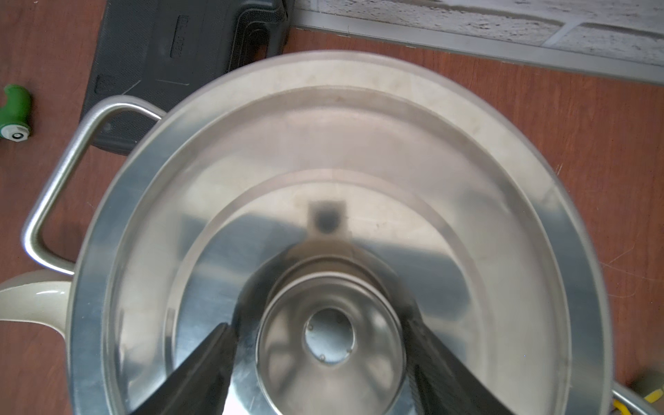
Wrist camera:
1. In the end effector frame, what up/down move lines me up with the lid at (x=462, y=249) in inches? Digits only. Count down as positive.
-1.0
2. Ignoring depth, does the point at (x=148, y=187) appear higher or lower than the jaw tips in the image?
higher
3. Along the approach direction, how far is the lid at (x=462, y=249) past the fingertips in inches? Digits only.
0.9
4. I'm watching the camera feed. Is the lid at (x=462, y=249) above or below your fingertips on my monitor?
above
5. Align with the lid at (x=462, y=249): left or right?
right
